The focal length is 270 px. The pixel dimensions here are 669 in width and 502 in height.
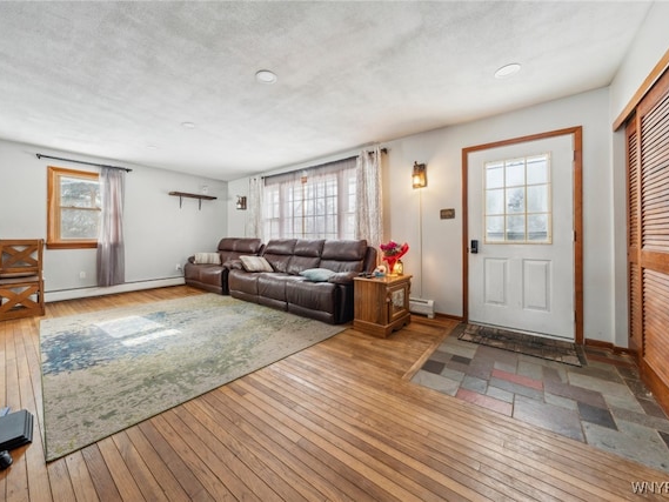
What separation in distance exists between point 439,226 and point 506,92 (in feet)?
4.96

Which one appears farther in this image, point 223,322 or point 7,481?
point 223,322

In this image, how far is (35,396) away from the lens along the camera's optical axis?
173 cm

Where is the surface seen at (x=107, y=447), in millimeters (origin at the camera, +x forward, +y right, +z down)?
(1320, -1147, 988)

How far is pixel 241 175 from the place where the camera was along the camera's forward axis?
237 inches

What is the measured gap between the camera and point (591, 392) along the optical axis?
1885mm

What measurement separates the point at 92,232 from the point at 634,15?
680 cm

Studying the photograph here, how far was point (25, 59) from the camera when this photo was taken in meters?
2.00

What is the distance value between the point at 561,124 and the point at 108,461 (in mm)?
4322

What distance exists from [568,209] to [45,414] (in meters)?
4.43

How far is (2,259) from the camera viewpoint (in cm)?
349

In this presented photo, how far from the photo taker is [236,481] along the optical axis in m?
1.16

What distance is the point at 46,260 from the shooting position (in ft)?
13.4

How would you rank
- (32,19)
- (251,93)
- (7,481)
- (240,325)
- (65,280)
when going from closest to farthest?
(7,481) → (32,19) → (251,93) → (240,325) → (65,280)

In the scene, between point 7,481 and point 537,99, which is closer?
point 7,481

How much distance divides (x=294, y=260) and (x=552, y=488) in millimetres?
3914

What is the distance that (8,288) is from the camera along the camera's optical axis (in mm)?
3266

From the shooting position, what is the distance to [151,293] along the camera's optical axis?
4.94 m

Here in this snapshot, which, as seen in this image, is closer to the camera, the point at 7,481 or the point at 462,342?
the point at 7,481

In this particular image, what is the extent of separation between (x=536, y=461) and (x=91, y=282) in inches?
242

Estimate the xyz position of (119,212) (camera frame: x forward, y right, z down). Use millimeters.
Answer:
(4695, -3867, -700)

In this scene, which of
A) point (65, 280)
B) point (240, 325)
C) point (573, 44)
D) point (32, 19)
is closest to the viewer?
point (32, 19)

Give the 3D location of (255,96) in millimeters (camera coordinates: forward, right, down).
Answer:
(2650, -790, -1531)
